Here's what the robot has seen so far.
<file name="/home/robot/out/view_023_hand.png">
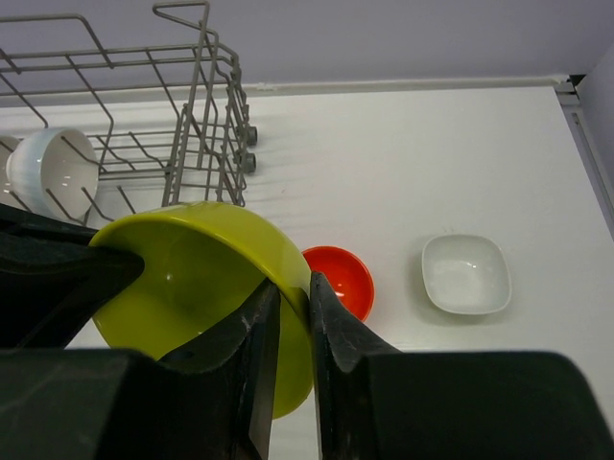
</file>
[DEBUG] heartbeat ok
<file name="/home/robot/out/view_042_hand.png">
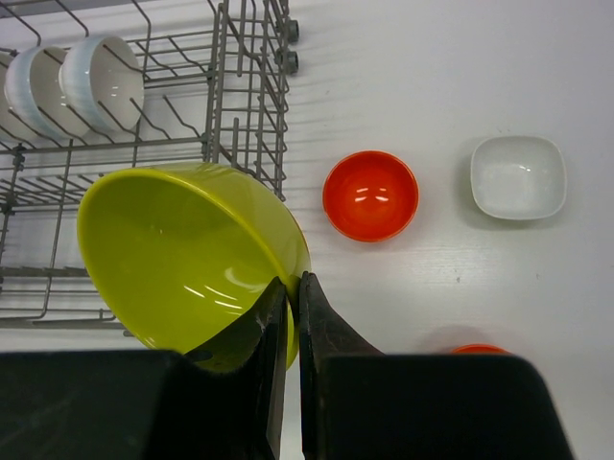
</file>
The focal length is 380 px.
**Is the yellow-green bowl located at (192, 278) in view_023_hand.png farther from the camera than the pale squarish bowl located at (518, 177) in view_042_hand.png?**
No.

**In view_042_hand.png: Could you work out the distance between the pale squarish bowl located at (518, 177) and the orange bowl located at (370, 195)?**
18.2 centimetres.

